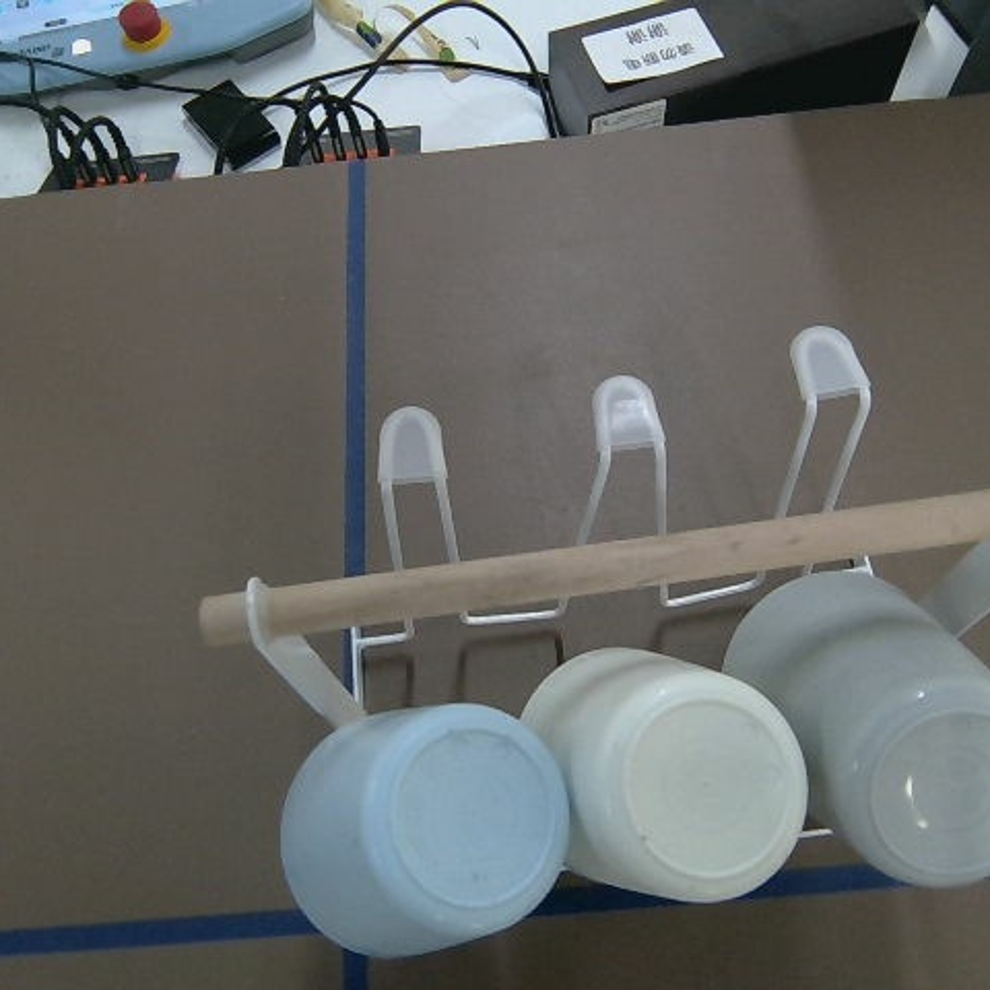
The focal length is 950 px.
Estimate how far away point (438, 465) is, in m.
0.288
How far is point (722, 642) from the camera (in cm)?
42.0
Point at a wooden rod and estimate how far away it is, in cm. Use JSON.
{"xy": [949, 520], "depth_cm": 25.4}
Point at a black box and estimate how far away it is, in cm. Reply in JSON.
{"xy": [793, 52], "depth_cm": 60.7}
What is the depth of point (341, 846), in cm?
25.1
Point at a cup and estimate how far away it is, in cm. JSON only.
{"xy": [931, 764], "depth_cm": 23.9}
